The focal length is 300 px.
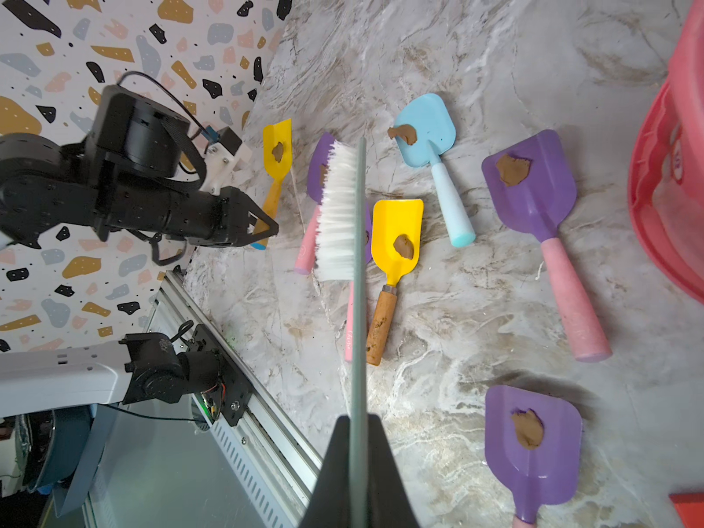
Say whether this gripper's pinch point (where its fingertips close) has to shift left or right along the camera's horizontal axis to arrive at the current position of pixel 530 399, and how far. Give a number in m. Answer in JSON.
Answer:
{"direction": "right", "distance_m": 0.153}

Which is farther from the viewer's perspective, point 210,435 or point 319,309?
point 210,435

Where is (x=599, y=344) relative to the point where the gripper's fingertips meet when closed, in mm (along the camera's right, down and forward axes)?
(188, 8, 129)

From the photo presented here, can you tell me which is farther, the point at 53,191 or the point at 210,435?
the point at 210,435

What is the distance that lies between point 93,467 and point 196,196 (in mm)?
769

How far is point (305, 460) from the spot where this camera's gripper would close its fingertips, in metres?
0.368

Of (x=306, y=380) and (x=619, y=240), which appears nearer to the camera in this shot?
(x=619, y=240)

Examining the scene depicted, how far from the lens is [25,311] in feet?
1.902

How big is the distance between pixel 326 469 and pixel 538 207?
11.96 inches

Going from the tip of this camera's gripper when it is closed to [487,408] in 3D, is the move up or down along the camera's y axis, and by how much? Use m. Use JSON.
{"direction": "down", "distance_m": 0.073}

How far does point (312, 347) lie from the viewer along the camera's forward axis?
427mm

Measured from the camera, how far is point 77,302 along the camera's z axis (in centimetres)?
63.0

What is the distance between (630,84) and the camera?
0.882ft

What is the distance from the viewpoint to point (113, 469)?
68.7 cm

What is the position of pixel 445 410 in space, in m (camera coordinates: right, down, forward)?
(0.099, 0.143, 0.310)

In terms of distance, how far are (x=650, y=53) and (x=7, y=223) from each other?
56.7 cm

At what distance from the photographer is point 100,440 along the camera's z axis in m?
0.715

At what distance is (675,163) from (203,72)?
750 millimetres

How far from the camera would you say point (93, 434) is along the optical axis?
2.291ft

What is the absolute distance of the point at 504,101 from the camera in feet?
1.095

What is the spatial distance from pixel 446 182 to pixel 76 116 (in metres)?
0.638

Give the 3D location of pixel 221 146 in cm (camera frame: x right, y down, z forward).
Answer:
(-16.9, -14.3, 38.9)

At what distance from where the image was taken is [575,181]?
0.280 m

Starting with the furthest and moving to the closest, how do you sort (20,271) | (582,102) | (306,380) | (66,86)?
(20,271), (66,86), (306,380), (582,102)

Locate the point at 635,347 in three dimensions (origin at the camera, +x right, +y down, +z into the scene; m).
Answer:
(0.231, 0.063, 0.236)

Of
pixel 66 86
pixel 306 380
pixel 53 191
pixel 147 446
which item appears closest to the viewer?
pixel 53 191

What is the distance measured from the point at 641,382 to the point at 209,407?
1.899ft
